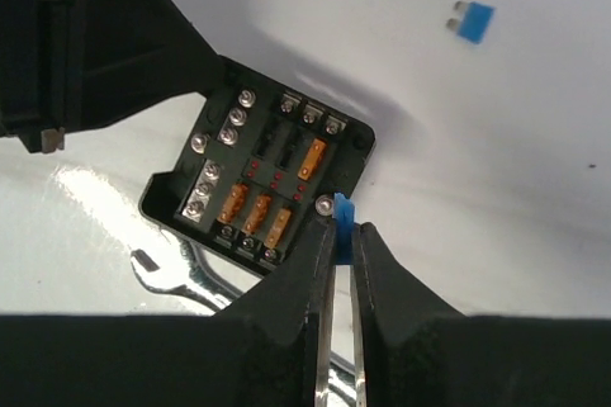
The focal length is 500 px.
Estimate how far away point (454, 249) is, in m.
0.252
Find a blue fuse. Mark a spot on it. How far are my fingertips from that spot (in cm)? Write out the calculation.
Where the fingertips would meet: at (333, 232), depth ≈ 14.9 cm
Blue fuse: at (473, 19), depth ≈ 25.0 cm
Forward = object depth - fingertip depth = 25.0 - 14.9 = 10.1 cm
Right of the fingertips ≈ 6.7 cm
Down from the fingertips ≈ -9.5 cm
Total distance = √(forward² + right² + down²) = √(10.1² + 6.7² + (-9.5)²) = 15.4 cm
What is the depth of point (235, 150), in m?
0.235
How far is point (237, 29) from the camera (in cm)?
26.3
